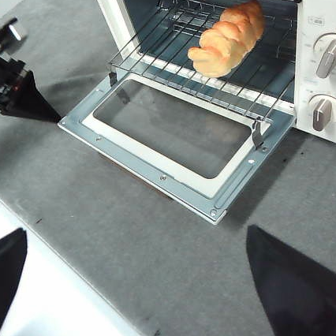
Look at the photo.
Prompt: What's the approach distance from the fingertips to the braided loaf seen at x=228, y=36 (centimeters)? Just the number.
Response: 32.7

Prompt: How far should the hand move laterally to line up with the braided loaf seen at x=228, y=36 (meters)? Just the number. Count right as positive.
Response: +0.106

